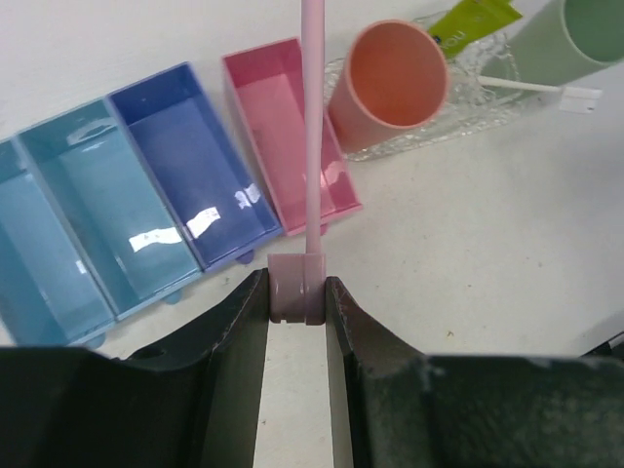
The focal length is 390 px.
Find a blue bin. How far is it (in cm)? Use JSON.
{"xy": [221, 210], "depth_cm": 39.1}
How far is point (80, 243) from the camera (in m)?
0.30
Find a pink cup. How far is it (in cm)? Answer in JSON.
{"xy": [393, 83], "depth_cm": 36.1}
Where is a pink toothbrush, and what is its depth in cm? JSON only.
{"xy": [295, 273], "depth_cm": 13.8}
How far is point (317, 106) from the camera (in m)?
0.14
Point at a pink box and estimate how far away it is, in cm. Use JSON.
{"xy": [263, 75], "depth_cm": 39.3}
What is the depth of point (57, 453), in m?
0.03
